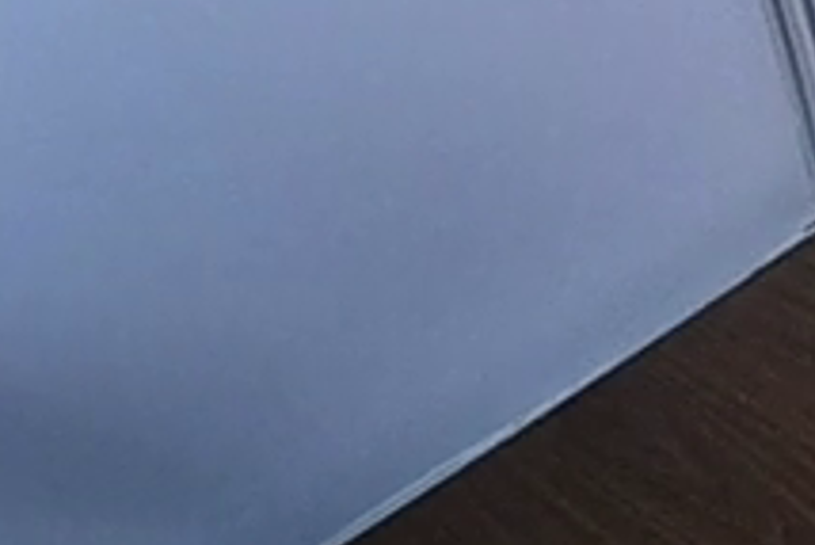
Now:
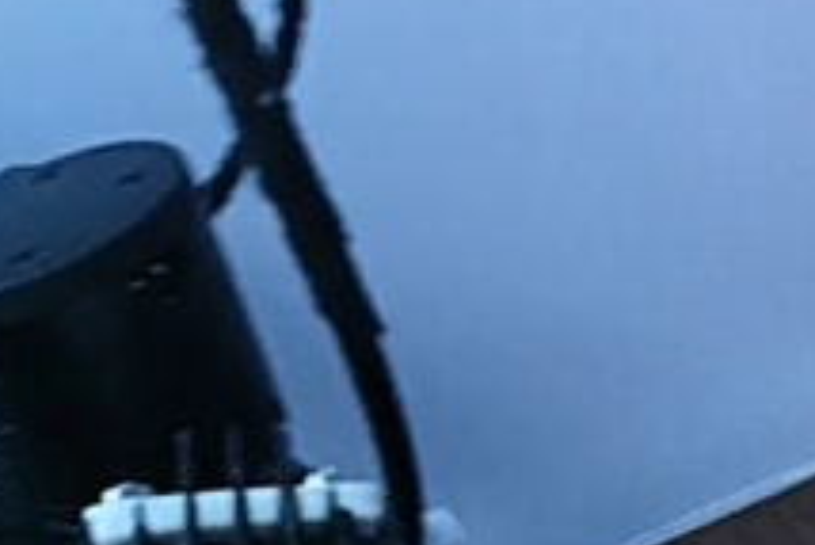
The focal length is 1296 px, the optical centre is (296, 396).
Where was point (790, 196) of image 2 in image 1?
[412, 188]
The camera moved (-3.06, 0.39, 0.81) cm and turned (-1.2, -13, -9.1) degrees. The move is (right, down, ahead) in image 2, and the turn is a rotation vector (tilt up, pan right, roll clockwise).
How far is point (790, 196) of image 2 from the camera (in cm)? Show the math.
Same point in image 1: (412, 188)
Lens distortion: too large to triangulate
Depth by eye ≈ 68.7 cm
